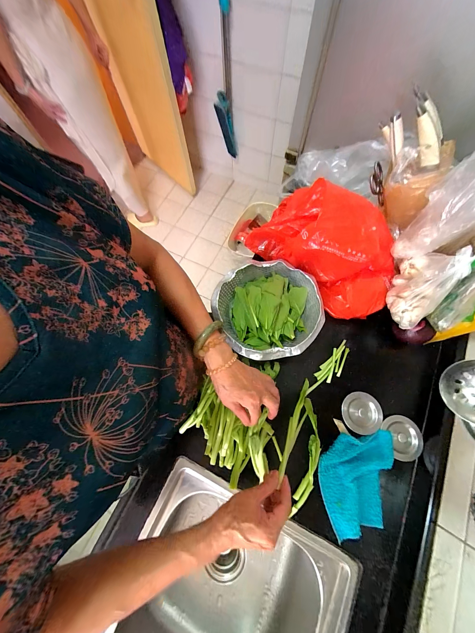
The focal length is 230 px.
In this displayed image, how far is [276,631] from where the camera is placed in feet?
1.917

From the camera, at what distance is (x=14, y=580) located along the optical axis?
0.151 metres

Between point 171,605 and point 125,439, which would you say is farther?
point 171,605

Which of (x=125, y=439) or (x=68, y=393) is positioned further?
(x=125, y=439)

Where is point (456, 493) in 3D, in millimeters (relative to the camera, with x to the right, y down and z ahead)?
(413, 334, 424)

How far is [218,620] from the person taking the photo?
0.587 m

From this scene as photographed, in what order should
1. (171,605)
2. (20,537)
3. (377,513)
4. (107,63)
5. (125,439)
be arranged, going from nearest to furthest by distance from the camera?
1. (20,537)
2. (125,439)
3. (377,513)
4. (171,605)
5. (107,63)

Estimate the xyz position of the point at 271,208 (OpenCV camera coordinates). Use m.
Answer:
(0.135, -0.430, 0.896)

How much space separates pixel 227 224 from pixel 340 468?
172.3 cm

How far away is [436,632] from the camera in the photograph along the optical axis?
349mm

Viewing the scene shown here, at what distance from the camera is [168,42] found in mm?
1212

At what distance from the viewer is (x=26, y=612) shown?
7.81 inches

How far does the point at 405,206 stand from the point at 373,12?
1.067ft

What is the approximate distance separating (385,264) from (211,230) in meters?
1.434

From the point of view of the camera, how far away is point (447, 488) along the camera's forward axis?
43.8 centimetres

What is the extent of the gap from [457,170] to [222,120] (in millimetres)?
1724

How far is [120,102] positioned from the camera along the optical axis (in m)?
1.690

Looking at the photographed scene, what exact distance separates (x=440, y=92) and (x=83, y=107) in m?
1.634

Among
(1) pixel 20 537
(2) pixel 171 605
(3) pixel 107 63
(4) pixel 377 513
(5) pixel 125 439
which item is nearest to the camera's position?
(1) pixel 20 537

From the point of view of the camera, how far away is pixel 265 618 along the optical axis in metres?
0.586

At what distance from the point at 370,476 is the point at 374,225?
50.5cm

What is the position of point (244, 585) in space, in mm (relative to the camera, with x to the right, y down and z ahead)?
(18, 716, 600)

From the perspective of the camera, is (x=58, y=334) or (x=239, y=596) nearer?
(x=58, y=334)
